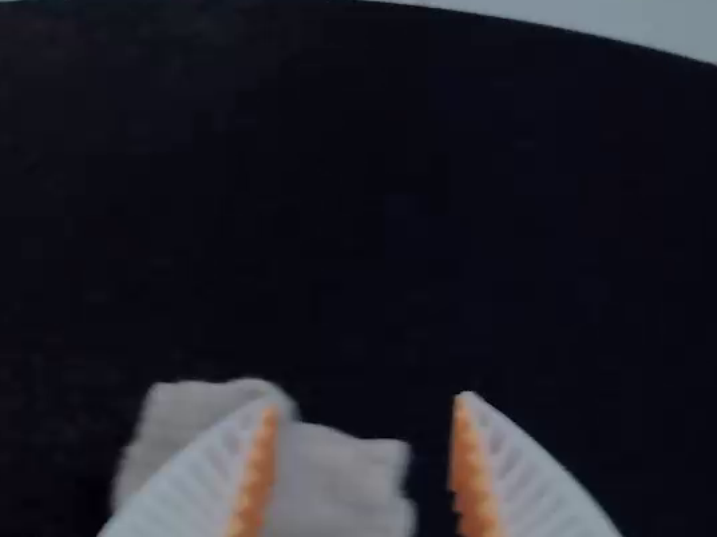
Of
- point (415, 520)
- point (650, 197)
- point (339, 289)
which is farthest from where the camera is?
point (650, 197)

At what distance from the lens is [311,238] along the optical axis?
331 mm

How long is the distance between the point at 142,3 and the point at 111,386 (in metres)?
0.269

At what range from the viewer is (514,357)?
12.17 inches

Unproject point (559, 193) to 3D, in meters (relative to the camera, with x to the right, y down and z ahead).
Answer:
(0.103, -0.039, 0.366)

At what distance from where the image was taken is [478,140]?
0.380 metres

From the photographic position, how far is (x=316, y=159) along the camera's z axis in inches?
14.14

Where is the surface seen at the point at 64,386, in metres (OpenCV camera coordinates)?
(-0.119, 0.047, 0.275)

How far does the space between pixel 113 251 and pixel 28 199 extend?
0.059 meters

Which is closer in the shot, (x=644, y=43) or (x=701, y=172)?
(x=701, y=172)

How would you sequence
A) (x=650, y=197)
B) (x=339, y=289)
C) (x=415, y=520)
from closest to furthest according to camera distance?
1. (x=415, y=520)
2. (x=339, y=289)
3. (x=650, y=197)

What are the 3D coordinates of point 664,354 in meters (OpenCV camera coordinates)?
(0.144, 0.039, 0.319)

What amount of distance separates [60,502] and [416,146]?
0.242 meters

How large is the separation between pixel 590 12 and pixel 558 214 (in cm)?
22.0

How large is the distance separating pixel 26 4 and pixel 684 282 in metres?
0.445

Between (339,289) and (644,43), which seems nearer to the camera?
(339,289)

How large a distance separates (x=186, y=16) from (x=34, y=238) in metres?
0.184

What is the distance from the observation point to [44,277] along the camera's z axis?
0.993 ft

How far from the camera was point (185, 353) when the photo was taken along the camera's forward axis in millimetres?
291

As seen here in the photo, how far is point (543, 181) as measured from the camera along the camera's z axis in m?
0.369

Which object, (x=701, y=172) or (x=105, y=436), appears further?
(x=701, y=172)

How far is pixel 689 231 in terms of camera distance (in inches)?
14.39

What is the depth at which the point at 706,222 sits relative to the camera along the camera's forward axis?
372mm
